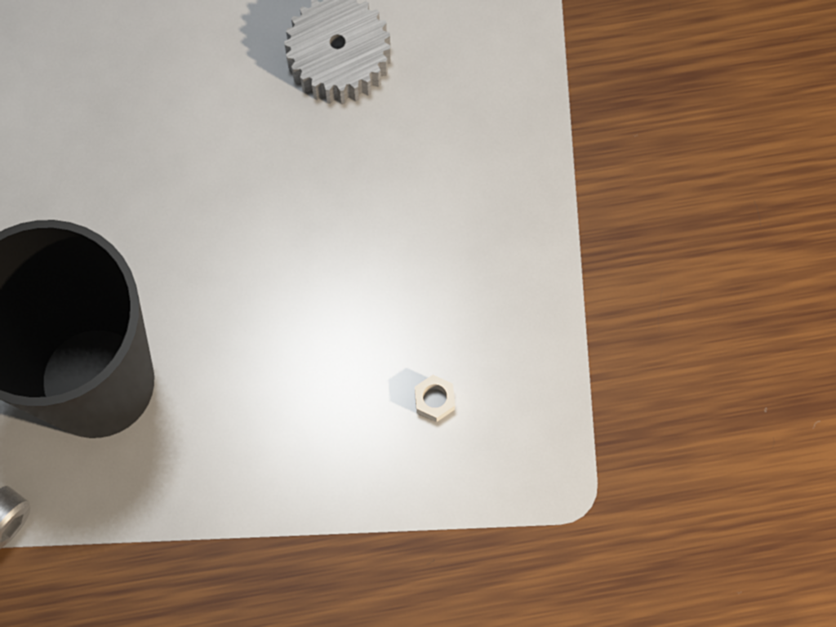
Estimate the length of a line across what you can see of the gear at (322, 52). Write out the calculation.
Actual size ≈ 4.6 cm
Endpoints: (286, 52), (390, 52)
Size in the image = 390 − 286 = 104 px
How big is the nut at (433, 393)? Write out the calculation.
Actual size ≈ 1.9 cm
Endpoints: (432, 375), (436, 420)
Size in the image = √((436 − 432)² + (420 − 375)²) = 45 px
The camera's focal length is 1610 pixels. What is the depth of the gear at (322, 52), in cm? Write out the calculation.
Depth = focal length × actual size ÷ size in the image = 1610 × 4.6 ÷ 104 = 71.2 cm
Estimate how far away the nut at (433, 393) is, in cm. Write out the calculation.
Depth = focal length × actual size ÷ size in the image = 1610 × 1.9 ÷ 45 = 68.0 cm
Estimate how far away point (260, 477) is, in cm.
66.7
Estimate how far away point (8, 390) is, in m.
0.605
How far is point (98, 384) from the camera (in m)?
0.569
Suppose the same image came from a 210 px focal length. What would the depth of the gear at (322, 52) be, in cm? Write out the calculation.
Depth = focal length × actual size ÷ size in the image = 210 × 4.6 ÷ 104 = 9.3 cm
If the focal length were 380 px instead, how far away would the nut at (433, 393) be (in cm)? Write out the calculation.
Depth = focal length × actual size ÷ size in the image = 380 × 1.9 ÷ 45 = 16.0 cm
